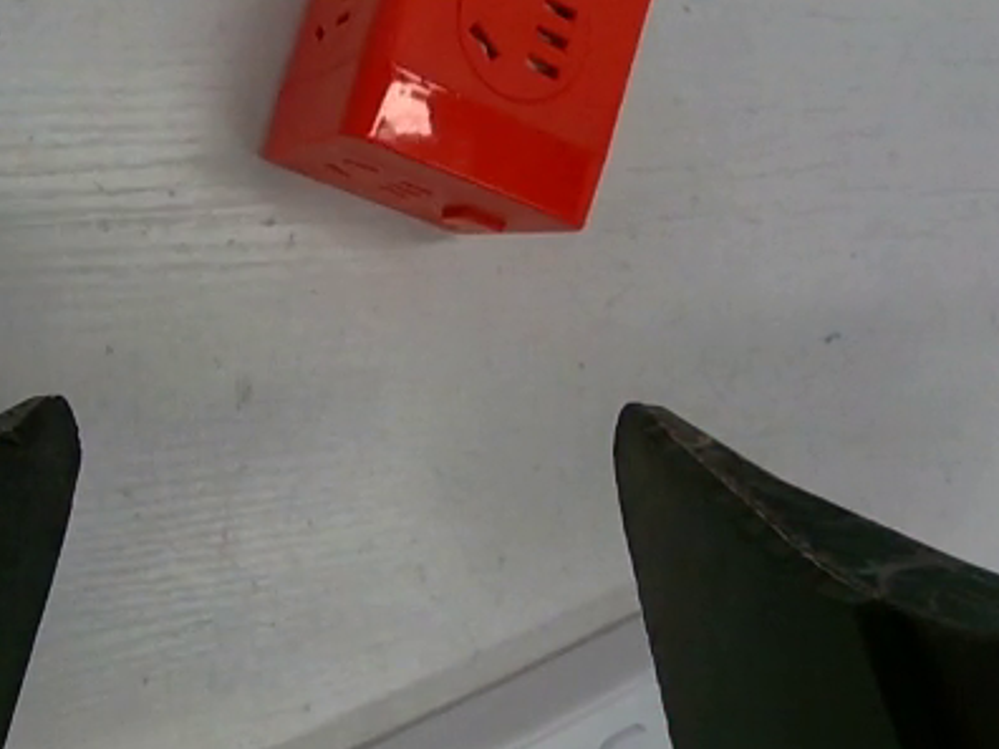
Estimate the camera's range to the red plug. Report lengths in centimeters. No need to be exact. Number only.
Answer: 20
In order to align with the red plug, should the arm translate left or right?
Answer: right
